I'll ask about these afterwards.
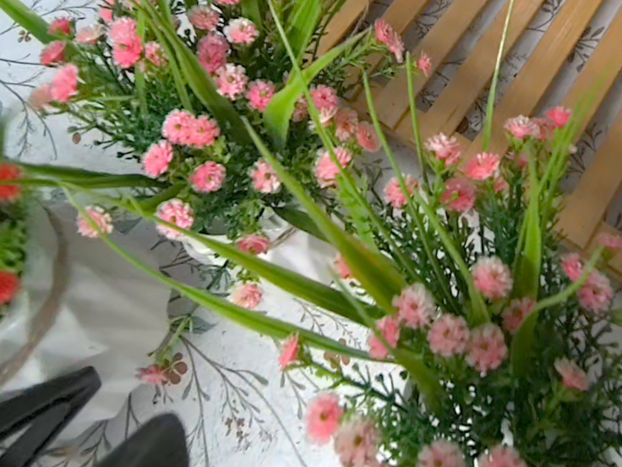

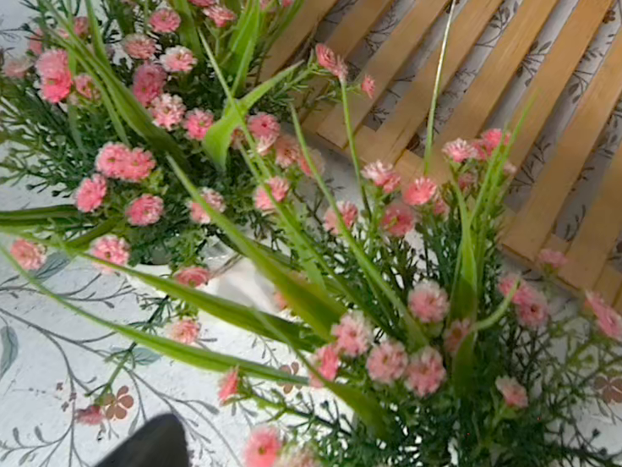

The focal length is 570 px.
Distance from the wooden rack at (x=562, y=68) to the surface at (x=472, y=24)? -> About 65 millimetres, straight-line.
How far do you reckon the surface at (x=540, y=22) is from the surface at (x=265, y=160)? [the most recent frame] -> Around 227 millimetres, point to point.
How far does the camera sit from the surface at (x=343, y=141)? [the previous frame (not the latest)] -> Roughly 202 millimetres.
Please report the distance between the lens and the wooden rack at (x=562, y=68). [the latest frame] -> 310 millimetres.
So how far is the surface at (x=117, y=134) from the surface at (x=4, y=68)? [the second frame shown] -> approx 46 millimetres
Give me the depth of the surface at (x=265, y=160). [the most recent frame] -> Approximately 189 millimetres.
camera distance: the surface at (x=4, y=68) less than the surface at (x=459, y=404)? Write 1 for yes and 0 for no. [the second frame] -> 0
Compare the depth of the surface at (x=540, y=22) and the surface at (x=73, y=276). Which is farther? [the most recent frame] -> The surface at (x=73, y=276) is more distant.
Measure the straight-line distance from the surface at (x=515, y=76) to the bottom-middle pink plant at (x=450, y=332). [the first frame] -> About 214 millimetres.
